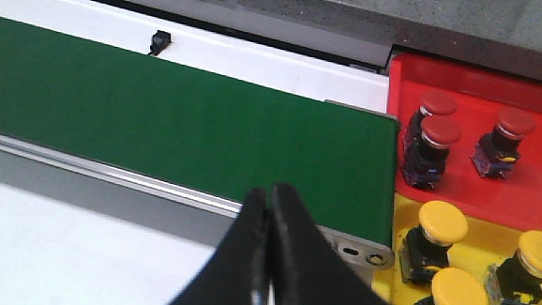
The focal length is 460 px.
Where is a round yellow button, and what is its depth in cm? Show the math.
Position in the image: (459, 295)
Edges: (434, 300), (484, 289)
Size in pixels = √((484 − 434)² + (300 − 289)²) = 51 px
Actual size ≈ 3.6 cm
Depth = focal length × actual size / size in pixels = 460 × 3.6 / 51 = 32.5 cm
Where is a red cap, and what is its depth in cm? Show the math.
Position in the image: (437, 102)
Edges: (420, 102), (455, 102)
Size in pixels = 455 − 420 = 35 px
Actual size ≈ 3.6 cm
Depth = focal length × actual size / size in pixels = 460 × 3.6 / 35 = 47.3 cm
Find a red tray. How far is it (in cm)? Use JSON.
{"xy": [531, 200], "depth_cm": 48.6}
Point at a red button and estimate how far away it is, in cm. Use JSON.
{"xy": [515, 121], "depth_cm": 46.5}
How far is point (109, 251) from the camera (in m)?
0.40
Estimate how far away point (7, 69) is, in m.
0.45
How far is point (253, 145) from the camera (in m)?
0.41
